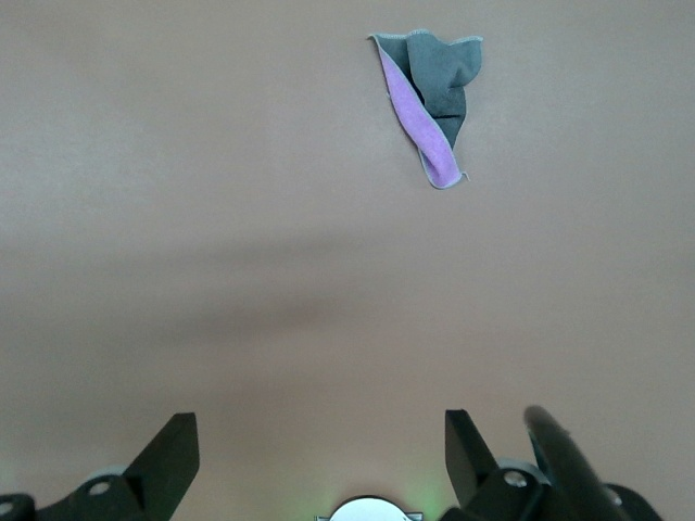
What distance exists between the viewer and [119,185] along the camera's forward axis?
0.617 meters

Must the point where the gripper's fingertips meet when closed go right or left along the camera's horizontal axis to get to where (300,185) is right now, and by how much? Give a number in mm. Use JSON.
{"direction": "left", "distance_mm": 62}

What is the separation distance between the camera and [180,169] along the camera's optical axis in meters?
0.610

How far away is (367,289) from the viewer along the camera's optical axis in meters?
0.636

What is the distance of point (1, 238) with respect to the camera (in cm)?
63.8

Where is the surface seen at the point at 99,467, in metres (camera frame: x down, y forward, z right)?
(0.353, 0.716, -0.432)

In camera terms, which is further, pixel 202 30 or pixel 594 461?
pixel 594 461

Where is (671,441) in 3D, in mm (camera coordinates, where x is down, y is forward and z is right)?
(287, 667, 515)

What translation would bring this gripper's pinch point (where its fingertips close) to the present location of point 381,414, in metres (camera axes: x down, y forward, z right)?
(0.186, 0.513, 0.061)

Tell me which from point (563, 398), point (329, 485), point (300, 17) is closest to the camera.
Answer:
point (300, 17)

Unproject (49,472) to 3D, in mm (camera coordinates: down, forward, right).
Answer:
(365, 721, -521)

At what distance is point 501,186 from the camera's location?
23.57 inches

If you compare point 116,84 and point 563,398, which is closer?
point 116,84

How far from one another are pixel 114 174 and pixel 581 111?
2.204ft

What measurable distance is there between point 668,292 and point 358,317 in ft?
1.518

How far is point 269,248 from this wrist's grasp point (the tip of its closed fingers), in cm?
48.4

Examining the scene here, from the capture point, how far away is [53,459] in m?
0.716

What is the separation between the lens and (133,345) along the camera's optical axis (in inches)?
26.28

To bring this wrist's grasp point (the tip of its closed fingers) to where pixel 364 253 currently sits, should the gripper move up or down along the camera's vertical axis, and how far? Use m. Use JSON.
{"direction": "up", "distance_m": 0.073}

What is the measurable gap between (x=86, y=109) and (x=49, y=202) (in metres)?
0.152

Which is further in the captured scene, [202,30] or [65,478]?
[65,478]

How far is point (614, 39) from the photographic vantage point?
554 mm

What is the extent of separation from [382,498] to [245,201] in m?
0.542

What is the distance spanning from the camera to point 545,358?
25.52 inches

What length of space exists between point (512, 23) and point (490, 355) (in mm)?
474

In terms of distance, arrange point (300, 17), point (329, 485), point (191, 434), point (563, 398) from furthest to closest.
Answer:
point (329, 485), point (563, 398), point (300, 17), point (191, 434)

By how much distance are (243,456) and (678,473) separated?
712mm
